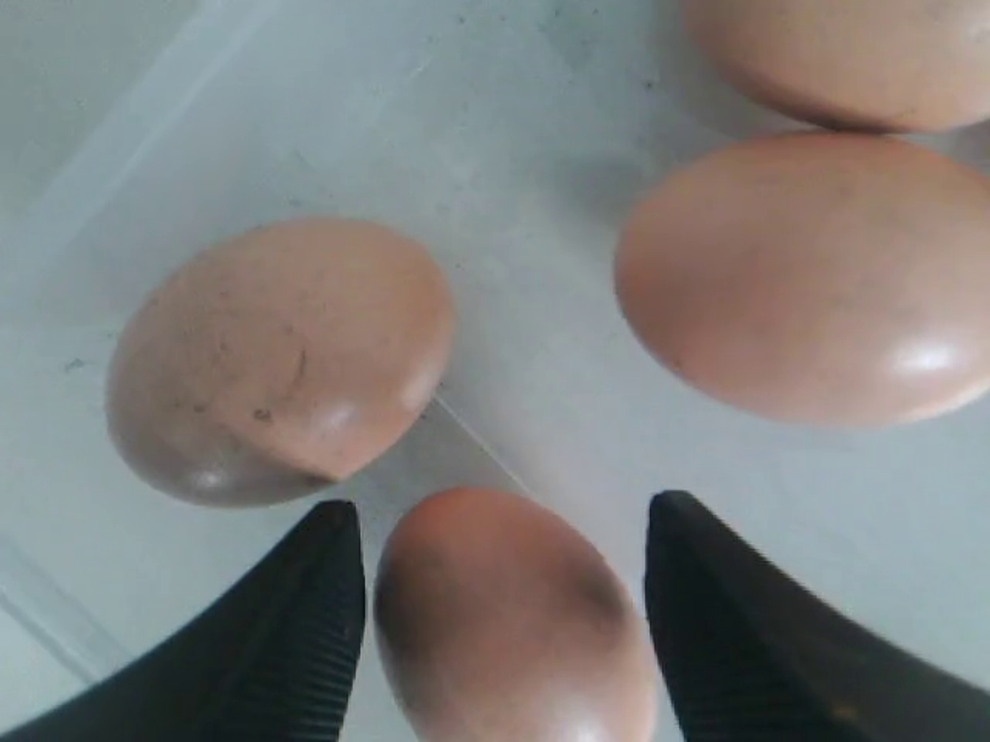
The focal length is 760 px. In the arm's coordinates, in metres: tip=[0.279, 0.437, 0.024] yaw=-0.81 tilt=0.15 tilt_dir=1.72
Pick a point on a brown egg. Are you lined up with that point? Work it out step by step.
Brown egg: at (514, 637)
Spot straight below the gripper: (502, 555)
Gap right in the picture ≈ 0.003 m
Gap up in the picture ≈ -0.004 m
Picture right, in the arm's axes = (cos(yaw), sin(yaw)) = (cos(-0.81), sin(-0.81)) = (0.689, -0.724)
Picture up, in the arm's axes = (-sin(yaw), cos(yaw)) = (0.724, 0.689)
Move = gap right × picture right + gap up × picture up = 0.003 × (0.689, -0.724) + (-0.004) × (0.724, 0.689) = (-0.001, -0.005) m
Goal = tip + move = (0.279, 0.437) + (-0.001, -0.005) = (0.278, 0.432) m
Length of the move = √((-0.001)² + (-0.005)²) = 0.005 m
Lined up (within 0.02 m)? 0.005 < 0.02, so yes
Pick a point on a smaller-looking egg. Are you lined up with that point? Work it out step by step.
Smaller-looking egg: at (290, 351)
Spot straight below the gripper: (502, 555)
Gap right in the picture ≈ -0.032 m
Gap up in the picture ≈ 0.033 m
Picture right, in the arm's axes = (cos(yaw), sin(yaw)) = (cos(-0.81), sin(-0.81)) = (0.689, -0.724)
Picture up, in the arm's axes = (-sin(yaw), cos(yaw)) = (0.724, 0.689)
Move = gap right × picture right + gap up × picture up = -0.032 × (0.689, -0.724) + 0.033 × (0.724, 0.689) = (0.002, 0.046) m
Goal = tip + move = (0.279, 0.437) + (0.002, 0.046) = (0.281, 0.483) m
Length of the move = √(0.002² + 0.046²) = 0.046 m
Lined up (within 0.02 m)? 0.046 ≥ 0.02, so no
